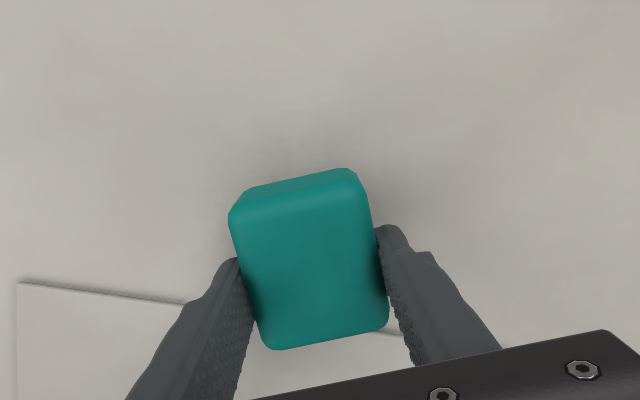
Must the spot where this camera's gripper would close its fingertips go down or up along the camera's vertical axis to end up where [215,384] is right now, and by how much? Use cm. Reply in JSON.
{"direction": "down", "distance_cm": 2.1}

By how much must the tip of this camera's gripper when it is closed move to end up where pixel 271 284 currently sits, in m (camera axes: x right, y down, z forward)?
(-0.016, 0.003, -0.022)

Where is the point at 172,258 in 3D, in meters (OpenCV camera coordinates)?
(-0.080, 0.032, 0.230)

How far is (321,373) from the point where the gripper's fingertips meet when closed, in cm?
9.4

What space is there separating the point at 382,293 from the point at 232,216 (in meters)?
0.066

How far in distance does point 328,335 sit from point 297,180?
0.064m

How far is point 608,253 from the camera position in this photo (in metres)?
0.233

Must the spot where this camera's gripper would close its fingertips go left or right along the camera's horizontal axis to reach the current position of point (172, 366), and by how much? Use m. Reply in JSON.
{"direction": "left", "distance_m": 0.035}

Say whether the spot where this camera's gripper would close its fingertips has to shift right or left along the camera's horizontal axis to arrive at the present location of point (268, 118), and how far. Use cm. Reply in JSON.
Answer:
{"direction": "left", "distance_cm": 2.4}

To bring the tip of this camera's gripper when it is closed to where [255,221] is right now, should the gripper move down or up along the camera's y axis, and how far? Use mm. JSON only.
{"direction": "up", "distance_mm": 21}

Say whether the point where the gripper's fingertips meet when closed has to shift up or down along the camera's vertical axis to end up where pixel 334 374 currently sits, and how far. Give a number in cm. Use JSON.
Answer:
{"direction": "down", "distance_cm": 7.2}

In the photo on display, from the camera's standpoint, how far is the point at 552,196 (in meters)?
0.224

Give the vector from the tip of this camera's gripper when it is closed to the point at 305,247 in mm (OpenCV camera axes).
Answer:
(-3, -11, -25)

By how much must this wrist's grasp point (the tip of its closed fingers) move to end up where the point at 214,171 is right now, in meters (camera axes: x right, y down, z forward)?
(-0.052, -0.044, 0.035)

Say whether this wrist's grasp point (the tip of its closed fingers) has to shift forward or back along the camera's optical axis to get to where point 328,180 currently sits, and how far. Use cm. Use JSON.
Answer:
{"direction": "back", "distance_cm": 2.2}

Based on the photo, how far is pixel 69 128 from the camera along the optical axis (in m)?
0.213

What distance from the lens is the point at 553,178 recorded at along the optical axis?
222mm

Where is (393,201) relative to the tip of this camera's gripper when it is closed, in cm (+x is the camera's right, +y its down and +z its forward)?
(4.1, -2.8, 4.1)

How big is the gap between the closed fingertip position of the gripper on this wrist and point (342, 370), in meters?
0.093

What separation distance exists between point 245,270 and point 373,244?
0.050 m
